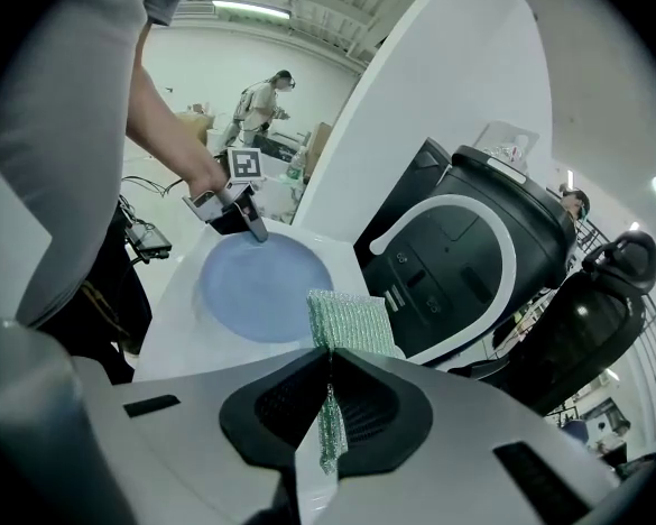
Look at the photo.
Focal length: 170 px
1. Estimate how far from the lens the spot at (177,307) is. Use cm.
about 24.5 centimeters
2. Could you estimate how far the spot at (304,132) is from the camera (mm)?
about 1899 millimeters
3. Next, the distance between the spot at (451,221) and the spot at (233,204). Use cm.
about 64.1 centimeters
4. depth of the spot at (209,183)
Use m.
about 0.253 meters
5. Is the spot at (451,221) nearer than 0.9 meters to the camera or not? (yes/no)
yes
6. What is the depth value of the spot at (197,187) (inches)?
about 9.7 inches
